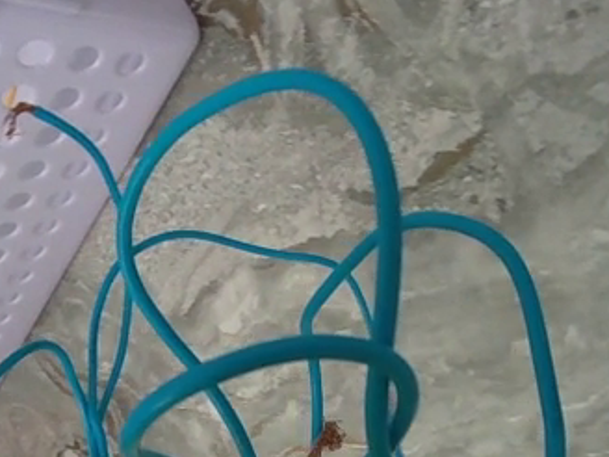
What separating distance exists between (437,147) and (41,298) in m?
0.190

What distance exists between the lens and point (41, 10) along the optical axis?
17.8 centimetres

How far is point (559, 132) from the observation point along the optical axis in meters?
0.150

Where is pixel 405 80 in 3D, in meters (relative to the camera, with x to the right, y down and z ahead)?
(0.023, -0.034, 0.175)

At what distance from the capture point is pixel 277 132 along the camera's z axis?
8.05 inches

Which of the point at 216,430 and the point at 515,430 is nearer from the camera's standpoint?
the point at 515,430

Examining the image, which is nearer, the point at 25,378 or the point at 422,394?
the point at 422,394

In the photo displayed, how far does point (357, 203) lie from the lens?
0.185 m

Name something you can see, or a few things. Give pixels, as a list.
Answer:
- blue cable (318, 361)

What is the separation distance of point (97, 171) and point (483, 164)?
13.5 cm

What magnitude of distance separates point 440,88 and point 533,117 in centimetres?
2.4

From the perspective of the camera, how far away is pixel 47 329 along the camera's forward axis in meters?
0.304

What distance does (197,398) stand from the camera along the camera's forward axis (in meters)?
0.233

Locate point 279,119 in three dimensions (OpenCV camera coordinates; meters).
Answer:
(-0.007, -0.030, 0.204)

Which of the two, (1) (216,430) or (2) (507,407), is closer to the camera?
(2) (507,407)

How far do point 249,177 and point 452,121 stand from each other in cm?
6.8

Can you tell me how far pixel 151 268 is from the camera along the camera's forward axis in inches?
9.81

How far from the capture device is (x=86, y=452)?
28.4cm
